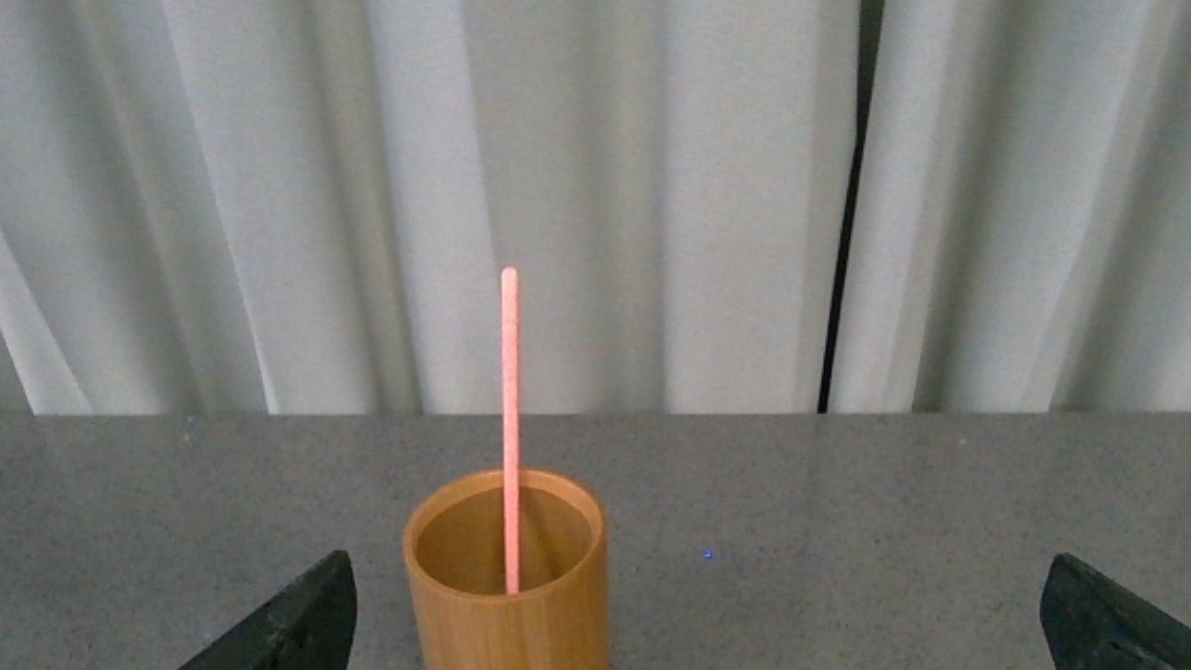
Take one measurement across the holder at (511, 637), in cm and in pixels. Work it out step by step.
Actual size ~ 7.5 cm
Opposite edges: (421, 640), (608, 635)
Size in the image = sqrt((608 - 421)**2 + (640 - 635)**2) = 187 px
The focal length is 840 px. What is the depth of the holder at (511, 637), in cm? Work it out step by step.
Depth = focal length * actual size / size in the image = 840 * 7.5 / 187 = 33.7 cm
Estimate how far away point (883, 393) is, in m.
0.645
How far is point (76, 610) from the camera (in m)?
0.477
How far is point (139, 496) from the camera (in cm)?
56.9
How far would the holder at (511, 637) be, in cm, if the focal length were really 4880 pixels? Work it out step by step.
Depth = focal length * actual size / size in the image = 4880 * 7.5 / 187 = 195.7 cm
